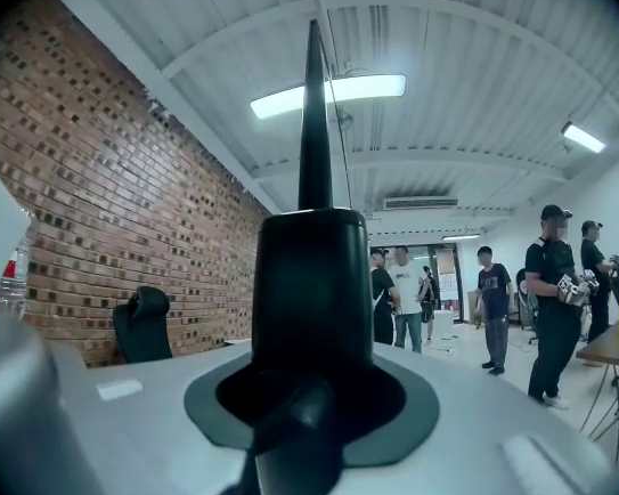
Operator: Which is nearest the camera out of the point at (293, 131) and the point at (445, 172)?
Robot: point at (293, 131)
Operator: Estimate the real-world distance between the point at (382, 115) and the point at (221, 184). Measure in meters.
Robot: 1.75
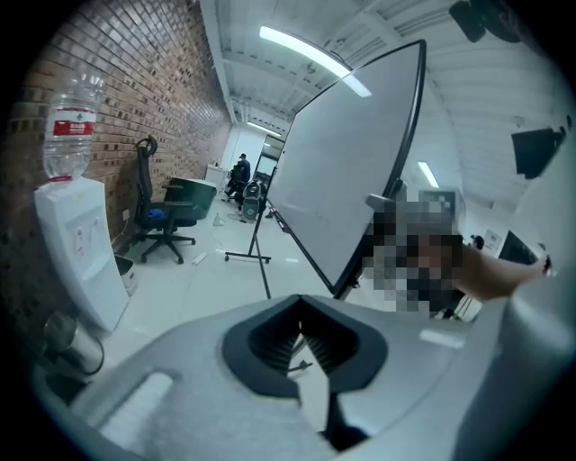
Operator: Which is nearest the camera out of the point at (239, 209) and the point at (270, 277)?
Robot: point at (270, 277)
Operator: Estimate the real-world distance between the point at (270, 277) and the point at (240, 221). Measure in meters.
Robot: 1.43
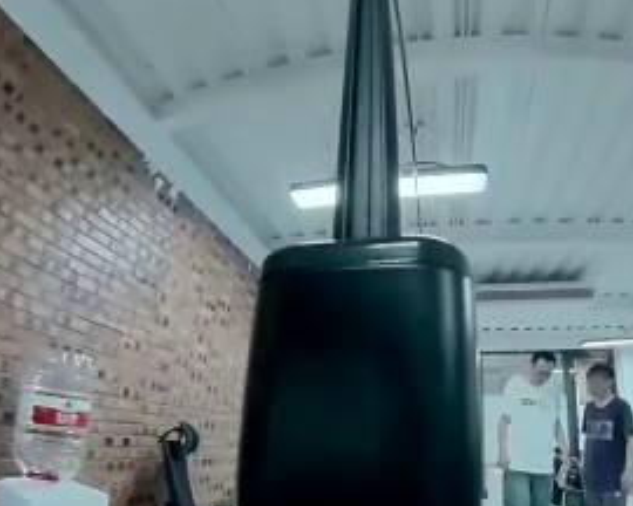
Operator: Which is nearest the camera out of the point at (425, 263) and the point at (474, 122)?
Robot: point at (425, 263)
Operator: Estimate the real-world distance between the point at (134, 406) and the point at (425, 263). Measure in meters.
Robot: 1.81
